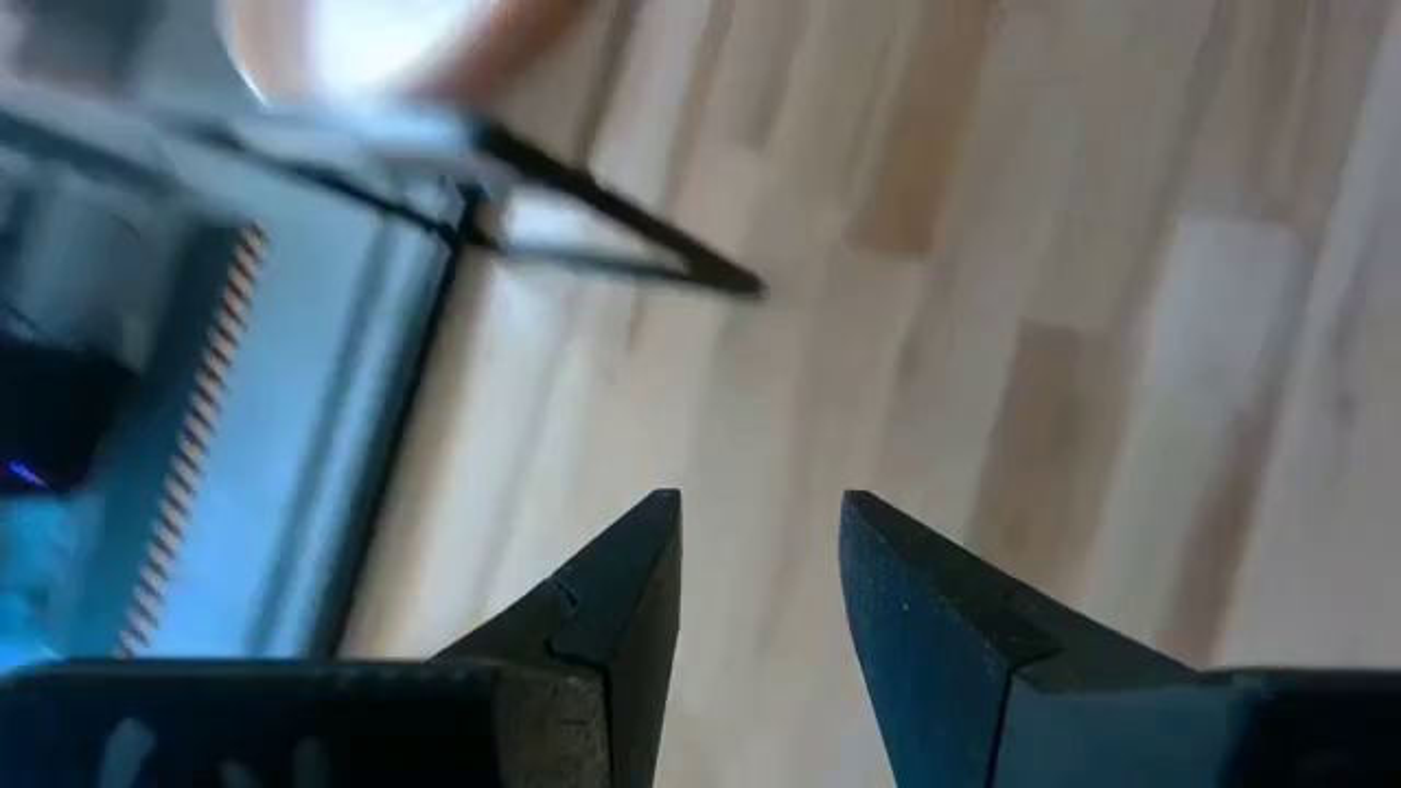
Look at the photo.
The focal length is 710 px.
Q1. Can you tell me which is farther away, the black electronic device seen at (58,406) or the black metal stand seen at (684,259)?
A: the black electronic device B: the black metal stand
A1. A: the black electronic device

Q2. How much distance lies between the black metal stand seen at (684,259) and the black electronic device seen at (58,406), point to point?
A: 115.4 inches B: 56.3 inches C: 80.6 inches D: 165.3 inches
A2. A: 115.4 inches

